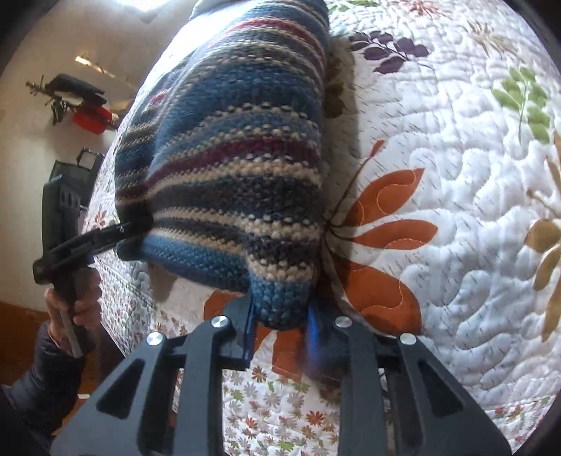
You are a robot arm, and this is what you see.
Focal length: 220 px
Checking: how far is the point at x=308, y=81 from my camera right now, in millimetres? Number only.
103
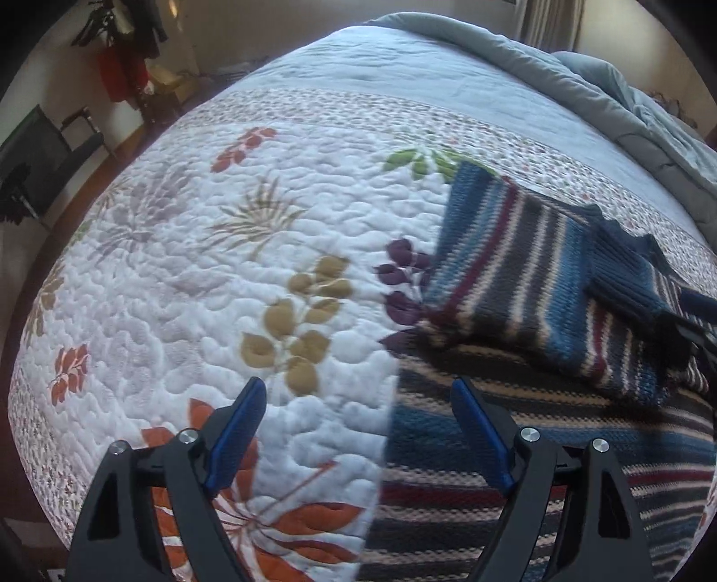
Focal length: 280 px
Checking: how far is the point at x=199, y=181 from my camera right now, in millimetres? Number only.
253
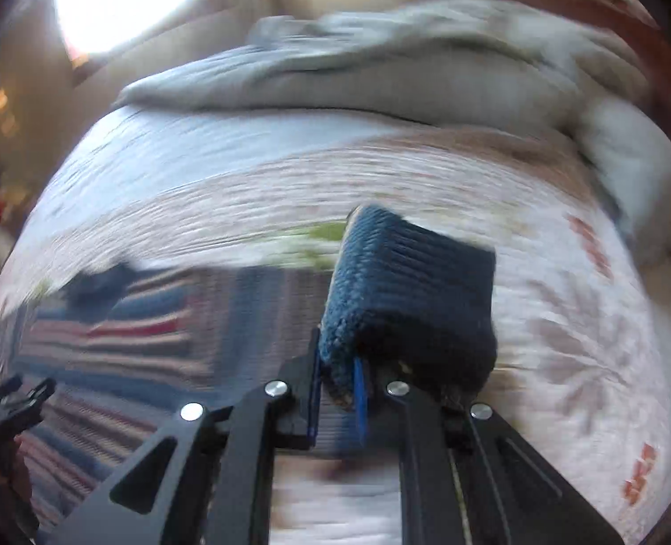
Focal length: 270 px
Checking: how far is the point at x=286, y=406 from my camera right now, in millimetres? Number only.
72
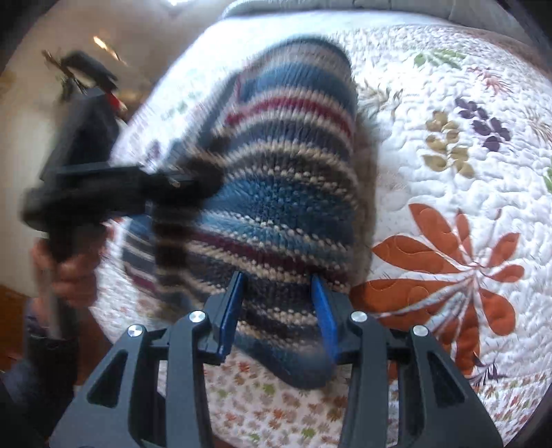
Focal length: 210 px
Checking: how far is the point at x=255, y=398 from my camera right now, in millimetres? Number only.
151
